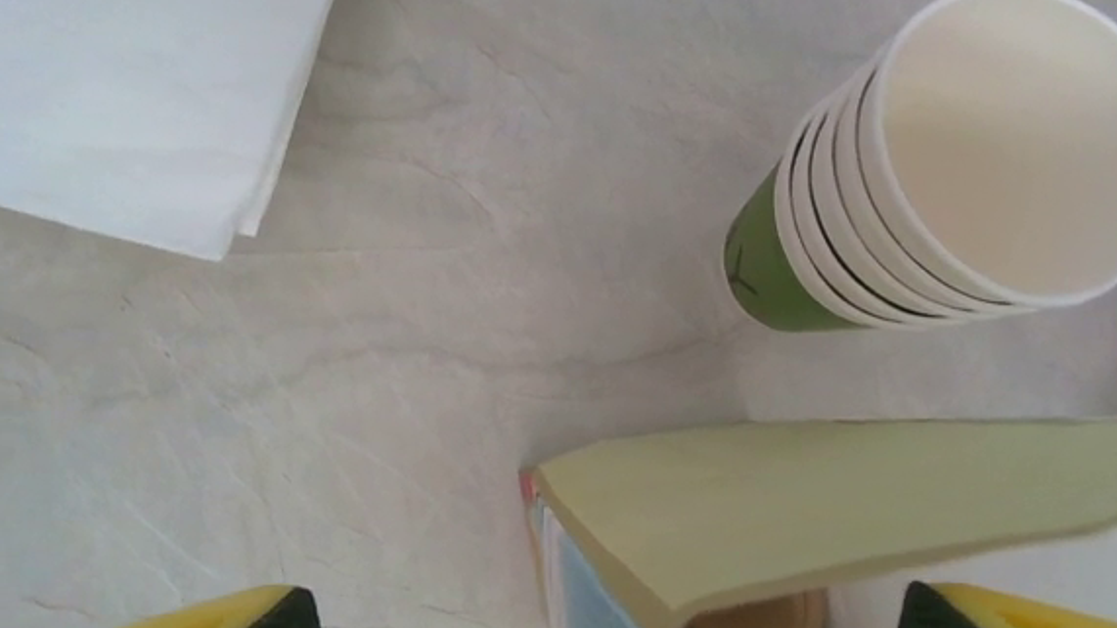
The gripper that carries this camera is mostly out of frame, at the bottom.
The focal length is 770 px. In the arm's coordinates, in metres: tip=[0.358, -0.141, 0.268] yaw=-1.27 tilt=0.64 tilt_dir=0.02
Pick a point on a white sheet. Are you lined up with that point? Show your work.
White sheet: at (143, 18)
Going straight down, the gripper lands at: (490, 507)
Error right in the picture: about -0.130 m
Error up in the picture: about 0.178 m
Picture right, in the arm's axes = (cos(yaw), sin(yaw)) = (cos(-1.27), sin(-1.27)) = (0.296, -0.955)
Picture up, in the arm's axes = (-sin(yaw), cos(yaw)) = (0.955, 0.296)
Move = error right * picture right + error up * picture up = -0.130 * (0.296, -0.955) + 0.178 * (0.955, 0.296) = (0.132, 0.177) m
Target = tip + move = (0.358, -0.141) + (0.132, 0.177) = (0.490, 0.036) m
Length of the move = sqrt(0.132^2 + 0.177^2) = 0.221 m
Lined up (within 0.02 m)? 0.221 >= 0.02, so no
